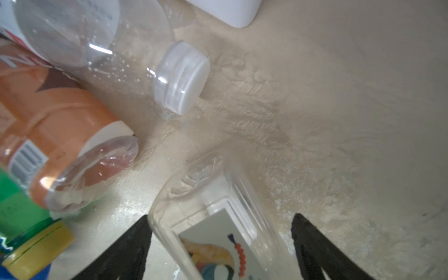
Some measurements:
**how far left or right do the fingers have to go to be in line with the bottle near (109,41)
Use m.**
left 0.065

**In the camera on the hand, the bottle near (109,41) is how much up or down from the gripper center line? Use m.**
up 0.094

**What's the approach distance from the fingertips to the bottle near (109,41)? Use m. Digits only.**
0.040

